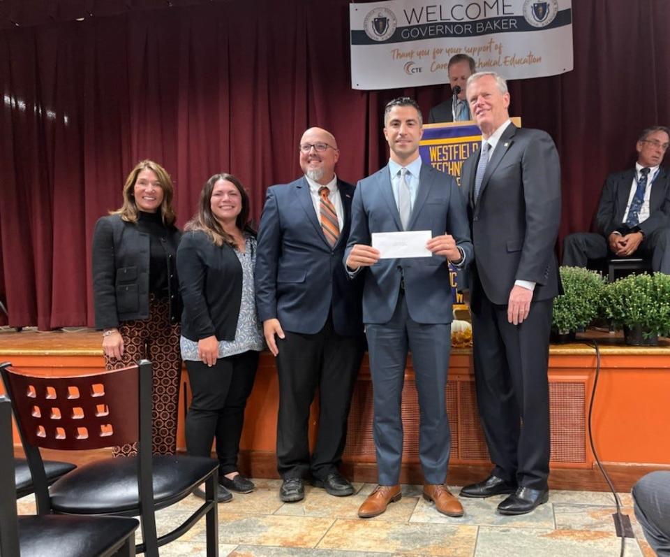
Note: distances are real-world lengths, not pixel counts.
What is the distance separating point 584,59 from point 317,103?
2.00 meters

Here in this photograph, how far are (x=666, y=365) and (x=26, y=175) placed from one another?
17.4 feet

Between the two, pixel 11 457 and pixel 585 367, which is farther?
pixel 585 367

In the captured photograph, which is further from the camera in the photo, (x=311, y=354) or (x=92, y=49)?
(x=92, y=49)

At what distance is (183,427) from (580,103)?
11.9 feet

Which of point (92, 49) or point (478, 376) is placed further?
point (92, 49)

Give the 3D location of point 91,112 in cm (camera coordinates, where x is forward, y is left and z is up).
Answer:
(555, 208, 142)

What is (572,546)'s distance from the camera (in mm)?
2176

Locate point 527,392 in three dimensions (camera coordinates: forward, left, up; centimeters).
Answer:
(249, -74, -44)

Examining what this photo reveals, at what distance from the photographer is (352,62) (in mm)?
4688

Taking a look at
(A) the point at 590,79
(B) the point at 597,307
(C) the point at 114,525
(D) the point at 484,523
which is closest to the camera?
(C) the point at 114,525

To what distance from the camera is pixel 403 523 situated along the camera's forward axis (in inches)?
96.2

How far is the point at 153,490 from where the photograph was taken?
175 cm

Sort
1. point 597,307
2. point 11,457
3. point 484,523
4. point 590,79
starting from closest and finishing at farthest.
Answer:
point 11,457
point 484,523
point 597,307
point 590,79

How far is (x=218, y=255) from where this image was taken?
2.79m

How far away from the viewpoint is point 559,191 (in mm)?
2480

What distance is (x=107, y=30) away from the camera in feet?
18.2

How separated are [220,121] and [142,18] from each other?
1.12 meters

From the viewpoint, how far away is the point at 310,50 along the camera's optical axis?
5113 millimetres

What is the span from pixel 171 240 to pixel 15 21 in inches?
137

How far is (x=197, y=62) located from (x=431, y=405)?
3.88 meters

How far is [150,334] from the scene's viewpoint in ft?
9.63

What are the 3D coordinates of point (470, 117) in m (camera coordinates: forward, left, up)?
(4.44, -0.92, 1.10)
